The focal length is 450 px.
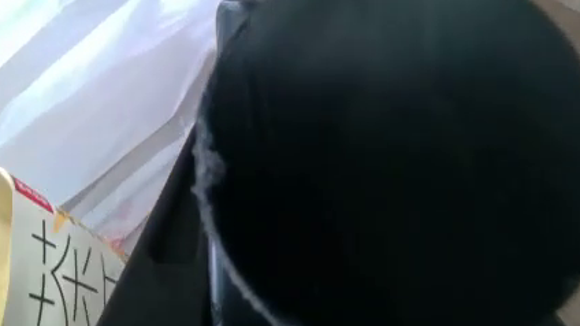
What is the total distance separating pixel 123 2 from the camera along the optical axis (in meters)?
0.22

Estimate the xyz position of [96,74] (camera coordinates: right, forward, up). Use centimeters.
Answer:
(-10.2, 22.8, 4.7)

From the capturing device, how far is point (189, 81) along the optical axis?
0.25 m

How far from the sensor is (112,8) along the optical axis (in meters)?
0.22

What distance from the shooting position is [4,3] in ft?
0.66

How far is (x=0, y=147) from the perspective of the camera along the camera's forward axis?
0.699ft

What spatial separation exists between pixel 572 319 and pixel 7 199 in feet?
0.64

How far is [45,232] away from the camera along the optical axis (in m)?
0.11

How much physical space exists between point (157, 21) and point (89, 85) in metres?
0.05

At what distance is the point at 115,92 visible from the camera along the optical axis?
0.23 metres

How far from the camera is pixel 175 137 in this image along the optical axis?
0.792 feet

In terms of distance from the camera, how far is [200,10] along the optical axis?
0.760ft

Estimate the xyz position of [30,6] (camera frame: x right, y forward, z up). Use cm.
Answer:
(-12.4, 20.2, 7.5)

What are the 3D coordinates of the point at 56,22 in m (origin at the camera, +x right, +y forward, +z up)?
(-0.115, 0.209, 0.069)

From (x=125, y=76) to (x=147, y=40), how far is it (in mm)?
23
